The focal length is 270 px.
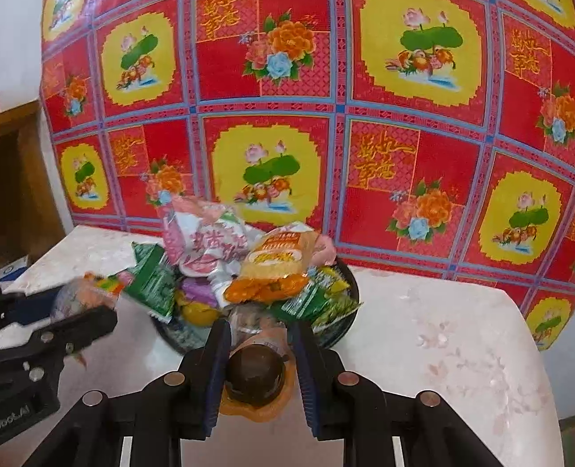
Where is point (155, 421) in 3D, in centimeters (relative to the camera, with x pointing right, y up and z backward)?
(-3.3, -4.8, -5.2)

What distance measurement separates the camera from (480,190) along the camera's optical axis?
22.2 cm

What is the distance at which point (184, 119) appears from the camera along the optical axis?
259 millimetres

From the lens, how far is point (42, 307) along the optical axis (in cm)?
11.1

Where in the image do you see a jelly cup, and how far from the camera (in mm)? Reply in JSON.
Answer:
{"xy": [256, 379], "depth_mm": 96}

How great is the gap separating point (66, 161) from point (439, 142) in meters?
0.500

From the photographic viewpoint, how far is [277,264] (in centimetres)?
16.3

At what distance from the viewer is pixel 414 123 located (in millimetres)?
213

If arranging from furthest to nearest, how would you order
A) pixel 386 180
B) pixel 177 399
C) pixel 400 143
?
pixel 386 180
pixel 400 143
pixel 177 399

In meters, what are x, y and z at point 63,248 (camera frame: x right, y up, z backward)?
(-0.319, -0.014, -0.294)

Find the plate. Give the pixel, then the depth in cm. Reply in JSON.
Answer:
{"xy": [340, 328], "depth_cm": 17.7}

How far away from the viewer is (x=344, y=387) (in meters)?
0.073

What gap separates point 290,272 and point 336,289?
6.5 centimetres

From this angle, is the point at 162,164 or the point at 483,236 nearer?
the point at 483,236

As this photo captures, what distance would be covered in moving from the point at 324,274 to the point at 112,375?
18.5 centimetres

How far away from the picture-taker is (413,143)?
0.222m

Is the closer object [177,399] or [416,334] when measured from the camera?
[177,399]

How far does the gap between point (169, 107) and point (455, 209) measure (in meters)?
0.316

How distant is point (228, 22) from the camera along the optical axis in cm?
19.8
